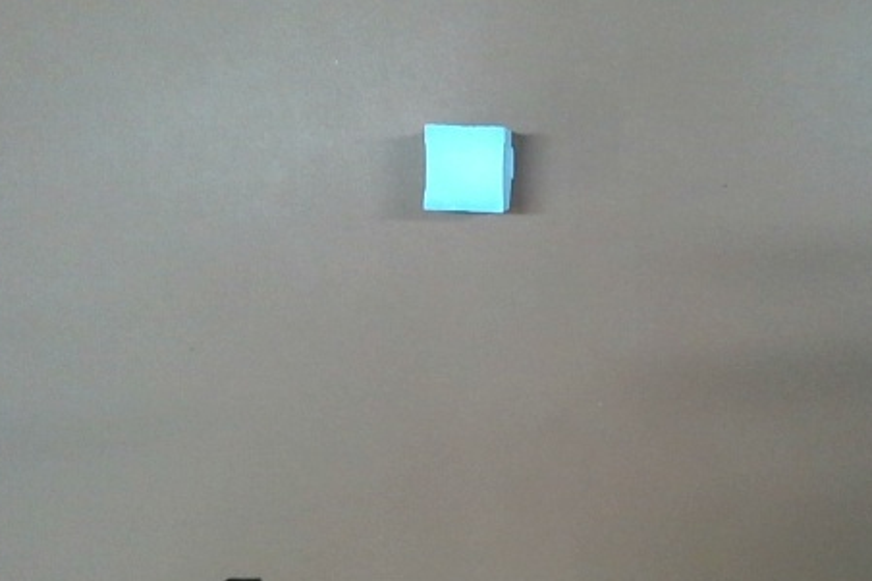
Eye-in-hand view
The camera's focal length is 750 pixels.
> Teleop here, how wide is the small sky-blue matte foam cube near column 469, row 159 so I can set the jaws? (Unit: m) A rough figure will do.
Roughly 0.06 m
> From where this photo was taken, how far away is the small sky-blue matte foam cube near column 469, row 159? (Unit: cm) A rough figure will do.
Roughly 54 cm
